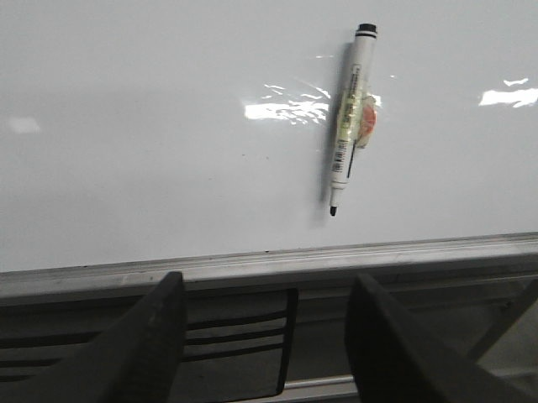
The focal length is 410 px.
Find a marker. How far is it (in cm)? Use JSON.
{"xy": [350, 142], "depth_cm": 29.1}
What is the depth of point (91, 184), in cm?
30.1
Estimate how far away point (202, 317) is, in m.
0.43
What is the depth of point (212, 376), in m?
0.52
